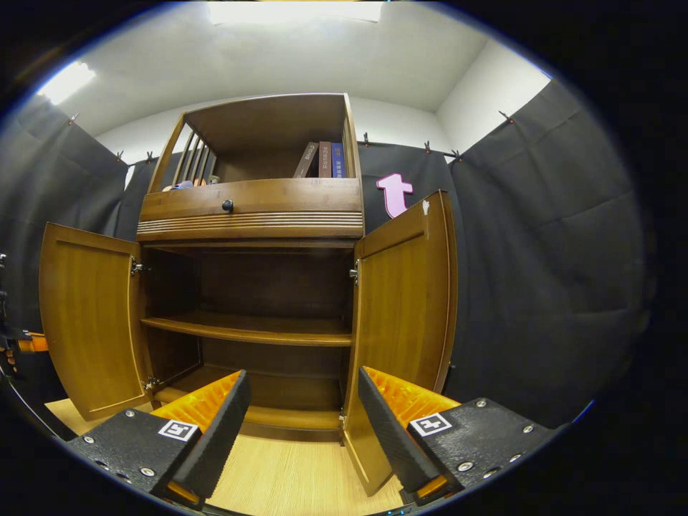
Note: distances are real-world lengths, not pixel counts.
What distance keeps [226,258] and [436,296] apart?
0.81 m

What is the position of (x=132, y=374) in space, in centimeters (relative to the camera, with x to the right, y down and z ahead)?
(-52.1, 34.9, 32.0)

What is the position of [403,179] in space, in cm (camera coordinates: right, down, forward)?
(35.0, -49.0, 118.8)

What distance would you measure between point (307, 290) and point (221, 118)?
859 millimetres

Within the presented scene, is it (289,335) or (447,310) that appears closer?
(447,310)

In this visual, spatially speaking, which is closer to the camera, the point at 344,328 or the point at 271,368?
the point at 344,328

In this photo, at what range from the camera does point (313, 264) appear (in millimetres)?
849

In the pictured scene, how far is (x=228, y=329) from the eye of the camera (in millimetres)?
491

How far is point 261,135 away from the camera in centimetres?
81.2

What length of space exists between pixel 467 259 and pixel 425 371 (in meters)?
1.09

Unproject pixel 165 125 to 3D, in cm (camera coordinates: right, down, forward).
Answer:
(-184.3, -173.0, 151.8)

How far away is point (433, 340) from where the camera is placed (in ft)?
0.62

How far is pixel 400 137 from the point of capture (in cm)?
195.8

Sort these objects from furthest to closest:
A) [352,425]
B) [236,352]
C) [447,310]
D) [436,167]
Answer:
[436,167], [236,352], [352,425], [447,310]

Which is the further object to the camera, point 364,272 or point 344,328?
point 344,328

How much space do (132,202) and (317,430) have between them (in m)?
1.42

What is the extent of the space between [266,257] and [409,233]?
68.2 cm

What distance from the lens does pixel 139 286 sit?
1.343 ft

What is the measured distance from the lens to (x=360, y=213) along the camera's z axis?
1.618 ft

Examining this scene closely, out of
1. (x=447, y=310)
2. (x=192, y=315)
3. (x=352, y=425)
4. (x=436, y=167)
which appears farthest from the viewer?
(x=436, y=167)

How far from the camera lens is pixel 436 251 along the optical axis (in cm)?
20.3

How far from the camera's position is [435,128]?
208.5 cm

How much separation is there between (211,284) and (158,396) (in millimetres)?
534
